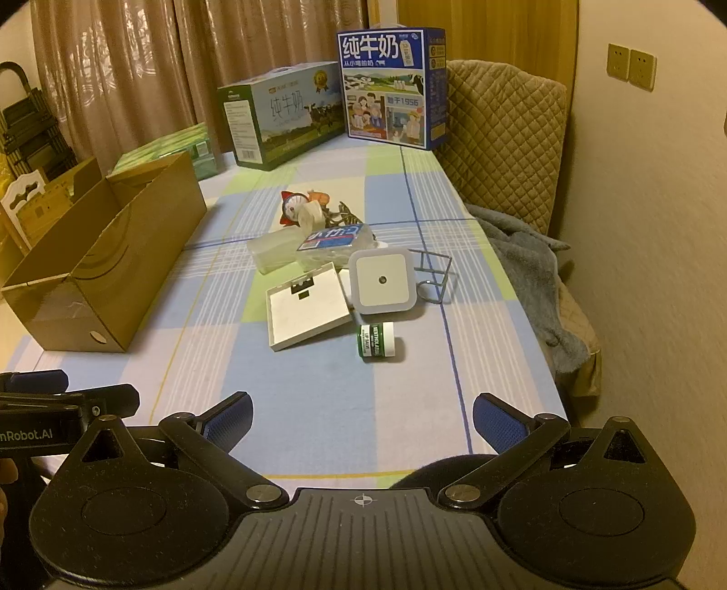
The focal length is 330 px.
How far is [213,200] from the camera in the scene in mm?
600

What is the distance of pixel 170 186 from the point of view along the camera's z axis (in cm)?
43.9

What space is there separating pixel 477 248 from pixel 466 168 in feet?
1.570

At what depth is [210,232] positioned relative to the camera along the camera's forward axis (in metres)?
0.518

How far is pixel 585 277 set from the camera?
0.832 metres

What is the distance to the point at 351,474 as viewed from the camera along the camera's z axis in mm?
242

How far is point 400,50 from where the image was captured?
528 mm

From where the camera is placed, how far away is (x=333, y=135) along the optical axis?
77.0 centimetres

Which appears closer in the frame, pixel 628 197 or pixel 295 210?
pixel 295 210

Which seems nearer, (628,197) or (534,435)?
(534,435)

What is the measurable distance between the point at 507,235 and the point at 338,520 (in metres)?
0.920

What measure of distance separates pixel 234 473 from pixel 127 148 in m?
2.092

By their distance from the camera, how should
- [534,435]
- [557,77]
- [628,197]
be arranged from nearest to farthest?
[534,435], [628,197], [557,77]

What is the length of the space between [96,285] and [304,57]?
1453mm

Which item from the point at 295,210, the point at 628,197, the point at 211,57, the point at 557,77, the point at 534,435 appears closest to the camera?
the point at 534,435

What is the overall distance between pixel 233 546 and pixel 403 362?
276 mm

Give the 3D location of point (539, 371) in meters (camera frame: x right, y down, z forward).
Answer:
(0.166, 0.053, 0.287)

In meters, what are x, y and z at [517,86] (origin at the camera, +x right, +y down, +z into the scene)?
(0.381, -0.565, 0.637)

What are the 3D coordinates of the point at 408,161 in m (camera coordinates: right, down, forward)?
(0.092, -0.306, 0.631)

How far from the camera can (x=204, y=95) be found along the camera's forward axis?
1.237 meters

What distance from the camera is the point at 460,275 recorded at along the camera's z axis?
389 mm

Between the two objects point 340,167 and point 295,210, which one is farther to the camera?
point 340,167

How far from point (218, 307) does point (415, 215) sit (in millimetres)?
305
